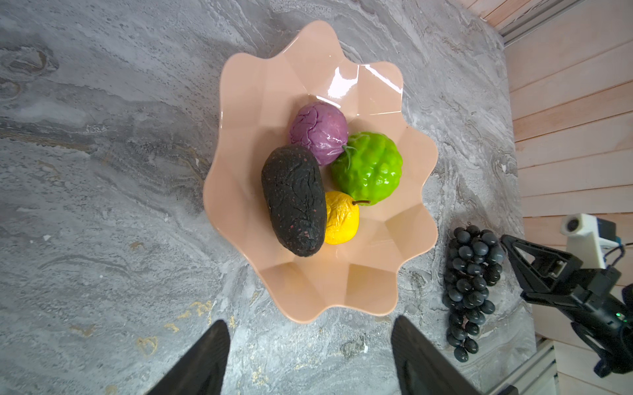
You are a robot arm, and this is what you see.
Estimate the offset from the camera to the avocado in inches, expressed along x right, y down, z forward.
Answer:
(-0.6, -0.8, 7.0)
